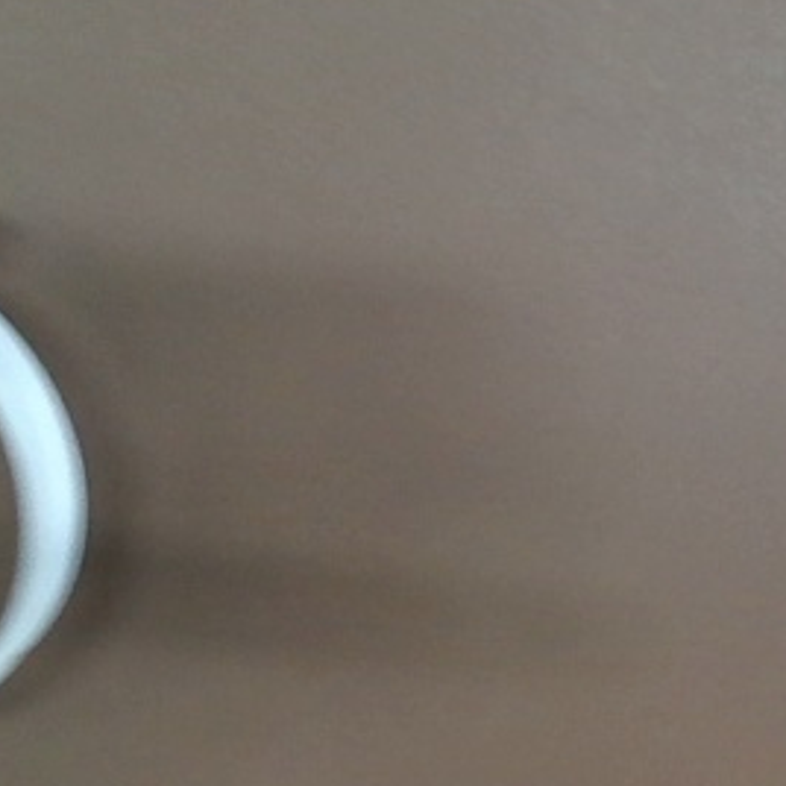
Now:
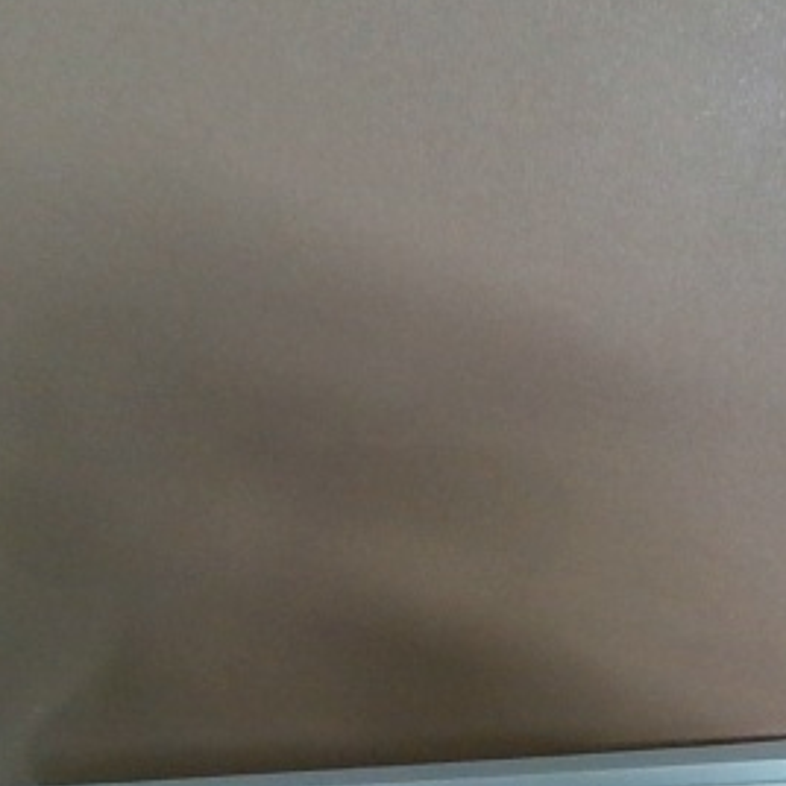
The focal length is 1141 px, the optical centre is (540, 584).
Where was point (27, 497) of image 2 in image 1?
out of view
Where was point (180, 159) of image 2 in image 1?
out of view
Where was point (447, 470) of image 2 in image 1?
out of view
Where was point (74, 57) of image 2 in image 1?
out of view
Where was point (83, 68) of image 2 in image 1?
out of view
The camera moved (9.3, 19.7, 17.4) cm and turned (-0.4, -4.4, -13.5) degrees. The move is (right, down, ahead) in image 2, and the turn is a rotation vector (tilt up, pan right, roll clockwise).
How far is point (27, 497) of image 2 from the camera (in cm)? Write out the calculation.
Match in image 1: out of view, so can't triangulate
Depth ≈ 26.1 cm
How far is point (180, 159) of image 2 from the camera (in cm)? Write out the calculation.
Match in image 1: out of view, so can't triangulate
Depth ≈ 23.4 cm
